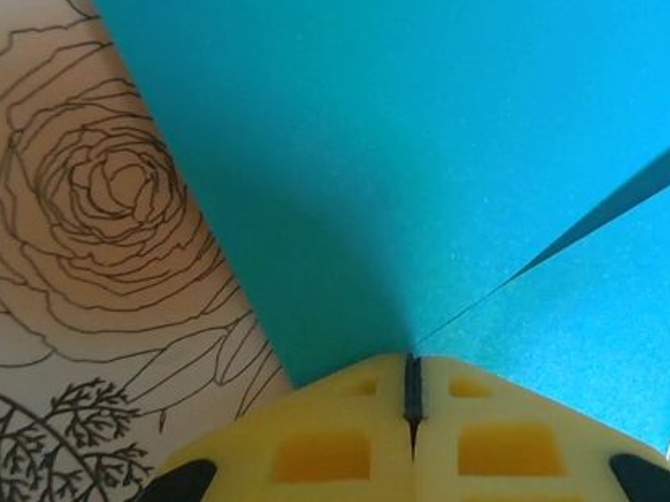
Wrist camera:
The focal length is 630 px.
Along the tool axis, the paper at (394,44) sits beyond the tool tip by 13 millimetres.
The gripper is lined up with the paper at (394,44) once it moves 2 millimetres to the left and 49 millimetres up.
